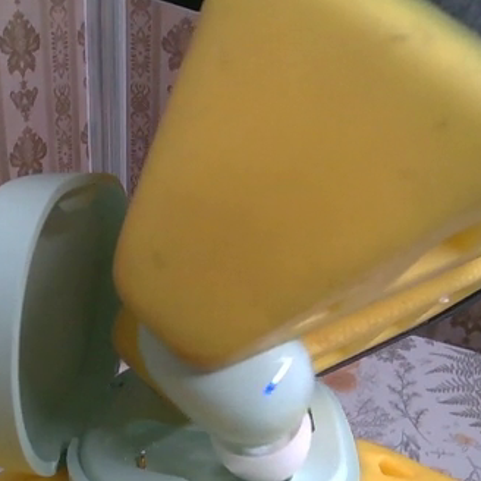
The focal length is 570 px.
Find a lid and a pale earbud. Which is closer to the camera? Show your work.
Lid: pixel (34, 361), depth ~ 8.1 cm
Pale earbud: pixel (248, 405), depth ~ 5.7 cm
Depths: 5.7 < 8.1
Answer: pale earbud
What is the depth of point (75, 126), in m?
0.80
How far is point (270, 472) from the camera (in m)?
0.07
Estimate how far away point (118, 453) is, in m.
0.07
